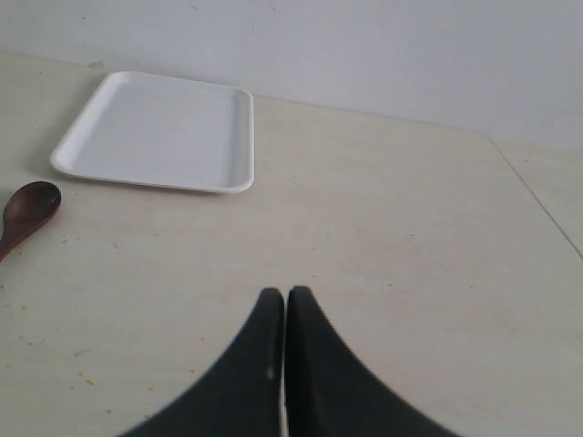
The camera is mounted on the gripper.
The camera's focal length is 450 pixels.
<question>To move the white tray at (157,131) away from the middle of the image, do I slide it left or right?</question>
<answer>Left.</answer>
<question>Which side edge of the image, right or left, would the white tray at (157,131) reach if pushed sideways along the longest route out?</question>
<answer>Right.</answer>
